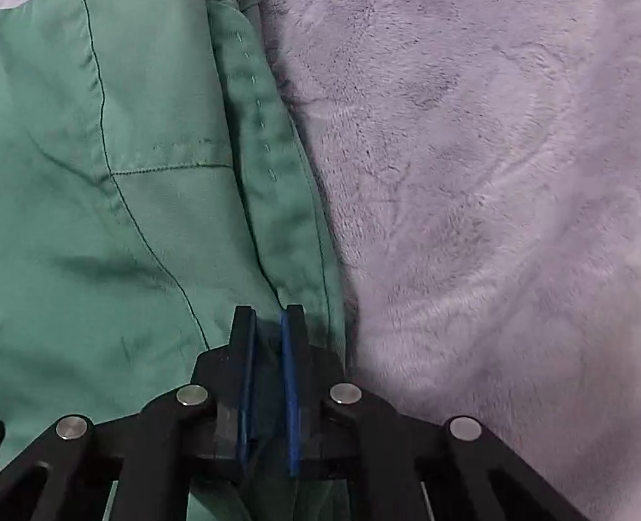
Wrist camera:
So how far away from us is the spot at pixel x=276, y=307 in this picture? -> It's roughly 0.13 m from the lens.
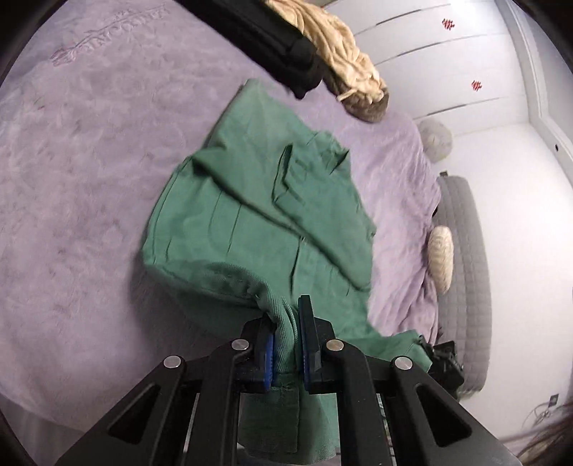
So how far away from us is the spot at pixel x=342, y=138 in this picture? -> It's roughly 0.59 m from the lens.
